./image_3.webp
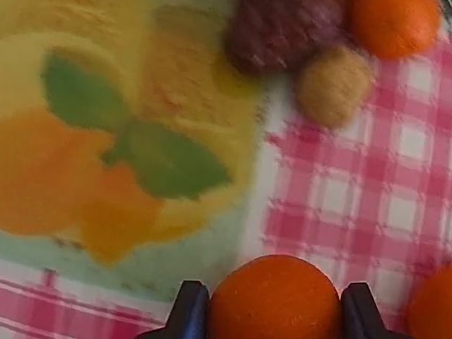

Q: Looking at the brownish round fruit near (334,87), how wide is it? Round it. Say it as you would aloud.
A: two centimetres
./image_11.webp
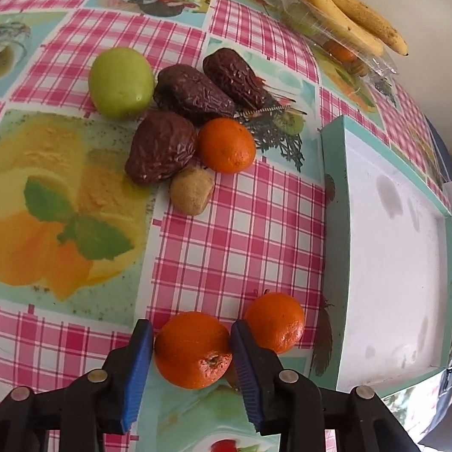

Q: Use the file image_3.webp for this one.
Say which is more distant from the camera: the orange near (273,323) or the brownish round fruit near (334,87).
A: the brownish round fruit
